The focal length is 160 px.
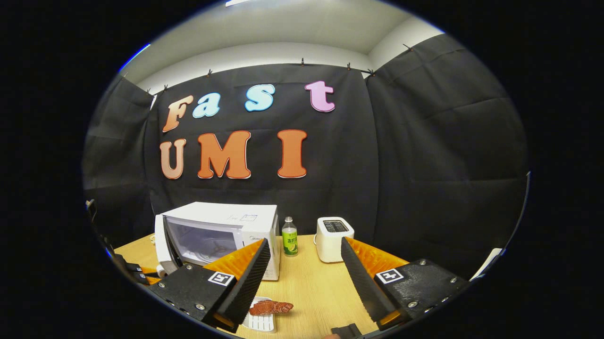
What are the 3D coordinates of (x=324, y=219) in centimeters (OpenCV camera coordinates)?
(8.9, 23.0, 61.9)

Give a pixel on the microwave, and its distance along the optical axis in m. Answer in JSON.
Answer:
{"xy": [221, 235], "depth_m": 0.560}

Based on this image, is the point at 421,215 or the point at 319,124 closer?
the point at 421,215

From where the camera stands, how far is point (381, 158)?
2.893 feet

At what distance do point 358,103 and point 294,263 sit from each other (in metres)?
1.085

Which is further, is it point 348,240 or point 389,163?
point 389,163

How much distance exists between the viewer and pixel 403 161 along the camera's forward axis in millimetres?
713

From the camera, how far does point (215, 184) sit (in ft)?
2.543

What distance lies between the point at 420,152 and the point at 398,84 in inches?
20.68

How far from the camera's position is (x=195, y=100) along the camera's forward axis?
29.94 inches

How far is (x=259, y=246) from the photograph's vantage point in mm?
128

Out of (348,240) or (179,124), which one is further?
(179,124)

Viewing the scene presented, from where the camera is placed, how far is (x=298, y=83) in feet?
2.729

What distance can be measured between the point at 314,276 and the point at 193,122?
1153mm

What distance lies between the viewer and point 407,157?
26.90 inches

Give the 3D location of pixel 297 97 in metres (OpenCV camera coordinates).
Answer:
(-0.041, -0.533, 0.827)

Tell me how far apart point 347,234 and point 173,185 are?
3.573 ft

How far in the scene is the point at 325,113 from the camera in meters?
0.841

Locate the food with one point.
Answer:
(270, 307)
